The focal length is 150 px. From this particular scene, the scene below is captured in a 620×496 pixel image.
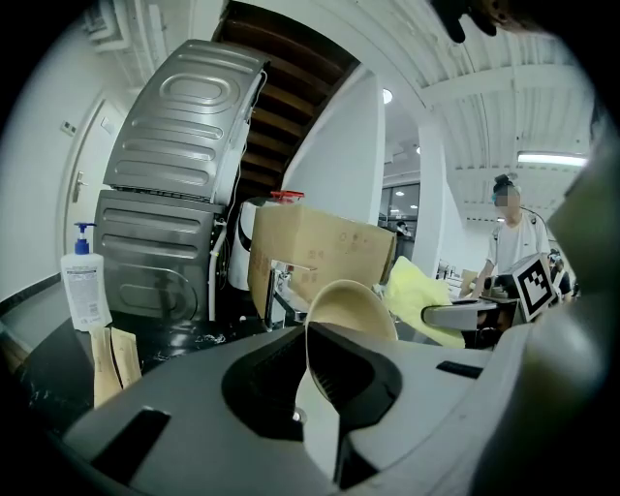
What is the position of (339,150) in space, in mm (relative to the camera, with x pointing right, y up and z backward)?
(255, 836, -1121)

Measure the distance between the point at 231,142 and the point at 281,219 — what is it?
42.2 centimetres

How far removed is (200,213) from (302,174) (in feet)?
4.717

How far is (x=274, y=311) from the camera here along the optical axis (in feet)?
1.022

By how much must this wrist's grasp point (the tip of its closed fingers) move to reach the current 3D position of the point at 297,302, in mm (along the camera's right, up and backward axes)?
(-30, -47, -145)

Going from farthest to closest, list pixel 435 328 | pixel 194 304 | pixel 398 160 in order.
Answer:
pixel 398 160 > pixel 194 304 > pixel 435 328

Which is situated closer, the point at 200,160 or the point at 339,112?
the point at 200,160

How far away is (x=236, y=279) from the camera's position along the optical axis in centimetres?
116.2

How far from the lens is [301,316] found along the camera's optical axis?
8.74 inches

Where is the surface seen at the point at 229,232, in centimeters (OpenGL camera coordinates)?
(-82.0, 15.3, -137.2)

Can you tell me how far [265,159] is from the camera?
167.2 cm

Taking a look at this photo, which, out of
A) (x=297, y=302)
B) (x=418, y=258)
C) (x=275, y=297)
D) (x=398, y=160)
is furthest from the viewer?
(x=398, y=160)

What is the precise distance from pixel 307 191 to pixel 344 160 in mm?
544

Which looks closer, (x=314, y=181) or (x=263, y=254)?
(x=263, y=254)

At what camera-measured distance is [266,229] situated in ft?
1.795

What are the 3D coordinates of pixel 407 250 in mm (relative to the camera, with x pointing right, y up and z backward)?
(1204, -42, -1619)

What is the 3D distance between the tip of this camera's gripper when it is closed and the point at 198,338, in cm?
28.8

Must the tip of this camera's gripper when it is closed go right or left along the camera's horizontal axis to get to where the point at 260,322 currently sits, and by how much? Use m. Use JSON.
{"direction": "left", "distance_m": 0.134}

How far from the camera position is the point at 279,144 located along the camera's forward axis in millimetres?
1524

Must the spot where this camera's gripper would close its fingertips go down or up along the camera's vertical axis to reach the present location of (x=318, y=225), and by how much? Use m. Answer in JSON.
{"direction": "up", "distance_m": 0.116}

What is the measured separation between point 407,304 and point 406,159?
439.8 centimetres

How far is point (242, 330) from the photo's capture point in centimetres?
28.9

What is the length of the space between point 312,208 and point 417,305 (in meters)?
0.323

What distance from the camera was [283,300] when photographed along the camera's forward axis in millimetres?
257

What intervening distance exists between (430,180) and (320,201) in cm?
118.2

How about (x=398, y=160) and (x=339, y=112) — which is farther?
(x=398, y=160)

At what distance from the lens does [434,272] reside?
1.136 m
